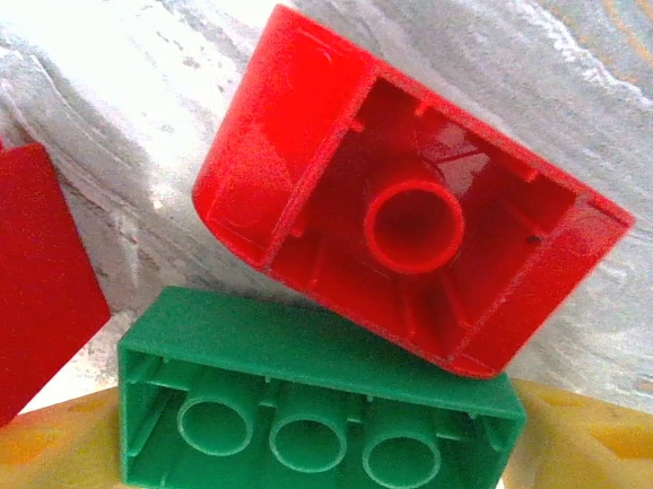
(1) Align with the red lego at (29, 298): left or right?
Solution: left
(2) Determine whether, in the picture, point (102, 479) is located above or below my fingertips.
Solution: below
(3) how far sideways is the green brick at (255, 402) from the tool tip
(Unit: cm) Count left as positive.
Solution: 1.2
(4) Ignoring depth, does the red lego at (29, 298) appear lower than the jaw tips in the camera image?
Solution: no
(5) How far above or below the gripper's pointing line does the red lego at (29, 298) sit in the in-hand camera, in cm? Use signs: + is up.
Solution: 3.1
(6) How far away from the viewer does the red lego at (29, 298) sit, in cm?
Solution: 7.4
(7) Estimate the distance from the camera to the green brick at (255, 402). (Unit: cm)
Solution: 7.7
